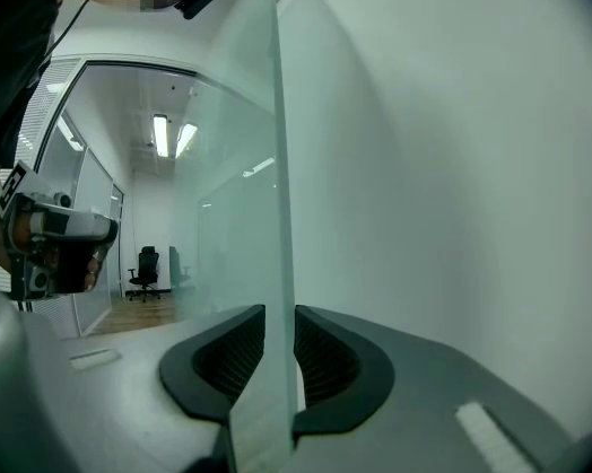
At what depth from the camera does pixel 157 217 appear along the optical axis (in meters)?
2.742

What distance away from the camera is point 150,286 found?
2560mm

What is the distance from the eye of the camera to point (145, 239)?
2.586 meters

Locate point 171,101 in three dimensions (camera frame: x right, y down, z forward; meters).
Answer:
(-1.769, -1.938, 1.667)

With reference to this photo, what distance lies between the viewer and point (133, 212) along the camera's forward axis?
2.452 m

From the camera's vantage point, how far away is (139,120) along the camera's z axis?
174.7 centimetres

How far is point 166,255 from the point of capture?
2841 mm

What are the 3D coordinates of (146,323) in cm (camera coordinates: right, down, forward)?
(-184.8, 112.3, 157.7)

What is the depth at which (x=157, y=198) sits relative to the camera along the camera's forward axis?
8.963 ft

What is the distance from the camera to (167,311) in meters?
2.015

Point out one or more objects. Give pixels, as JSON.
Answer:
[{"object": "white wall", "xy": [452, 169]}, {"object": "door", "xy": [261, 169]}]
